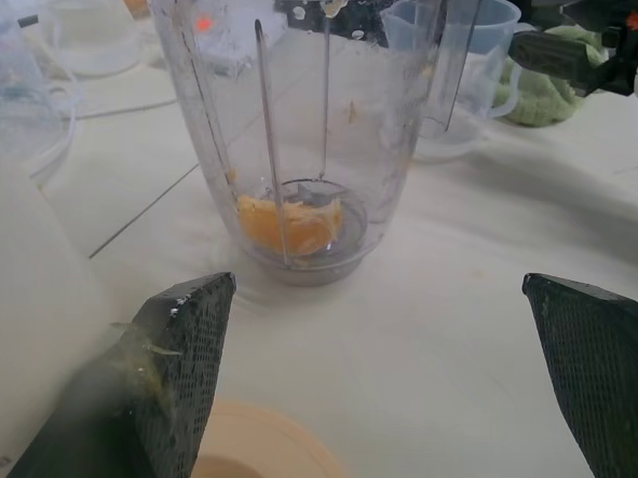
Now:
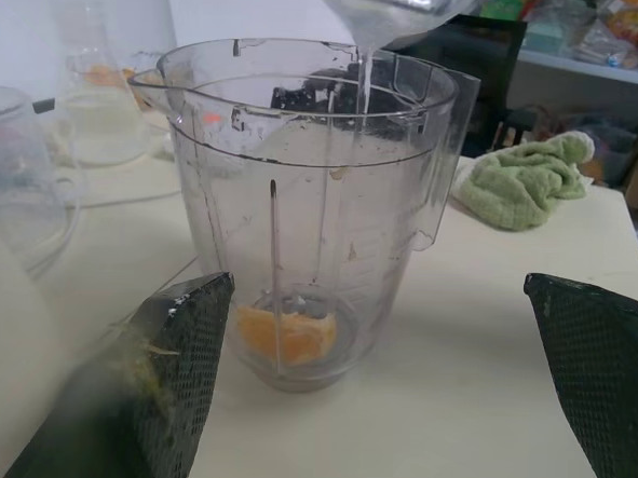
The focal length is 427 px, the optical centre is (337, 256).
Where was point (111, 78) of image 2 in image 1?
out of view
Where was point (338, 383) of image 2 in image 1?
[349, 277]
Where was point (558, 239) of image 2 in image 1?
[584, 133]
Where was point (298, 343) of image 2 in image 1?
[303, 228]
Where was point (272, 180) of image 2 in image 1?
[257, 22]
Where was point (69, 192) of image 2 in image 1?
[63, 101]
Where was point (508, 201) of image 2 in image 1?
[530, 94]
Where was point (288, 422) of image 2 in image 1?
[300, 314]
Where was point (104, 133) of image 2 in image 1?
[93, 40]
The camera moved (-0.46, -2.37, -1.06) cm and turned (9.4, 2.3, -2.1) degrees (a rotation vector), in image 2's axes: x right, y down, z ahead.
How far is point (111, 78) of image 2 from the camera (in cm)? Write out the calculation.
In image 1: out of view, so can't triangulate
Depth by eye ~ 45.5 cm
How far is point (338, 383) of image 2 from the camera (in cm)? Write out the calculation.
In image 1: (349, 277)
Lens distortion: small
Without the rotation = (349, 277) rotated by (-9.4, -2.3, 2.1) degrees = (330, 349)
Parallax in y = 349 - 383 = -34 px
Pixels from centre = 349 - 256 = 93 px
Depth = (focal length * move down - pixels from centre * move ahead) / parallax = (427 * (-2.37) - 93 * (-1.06)) / (-34) = (-1011.99 - (-98.58)) / (-34) = -913.41 / (-34) = 26.9 cm
